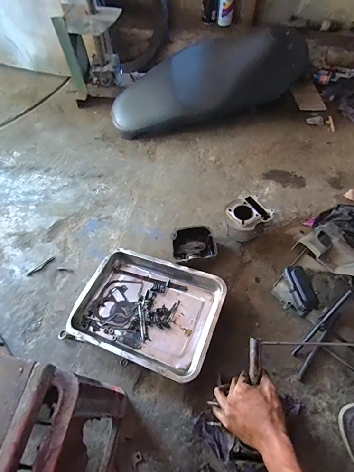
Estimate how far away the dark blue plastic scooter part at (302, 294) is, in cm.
67.0
